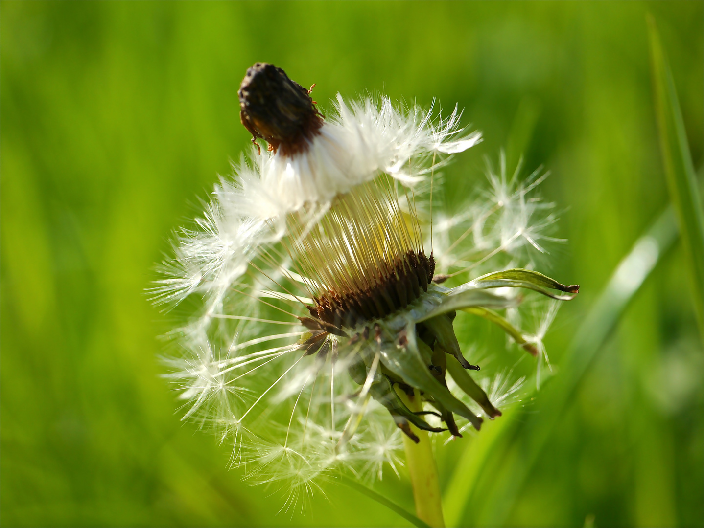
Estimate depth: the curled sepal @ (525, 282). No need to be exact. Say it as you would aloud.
Nine centimetres
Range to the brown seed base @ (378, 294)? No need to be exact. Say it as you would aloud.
Nine centimetres
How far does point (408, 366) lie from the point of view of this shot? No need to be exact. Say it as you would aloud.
Eight centimetres
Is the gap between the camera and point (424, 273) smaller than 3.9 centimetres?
No
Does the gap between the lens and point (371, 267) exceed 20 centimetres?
No
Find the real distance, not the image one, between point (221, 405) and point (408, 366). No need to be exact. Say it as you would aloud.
Three centimetres
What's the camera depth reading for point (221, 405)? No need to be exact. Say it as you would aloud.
Ten centimetres
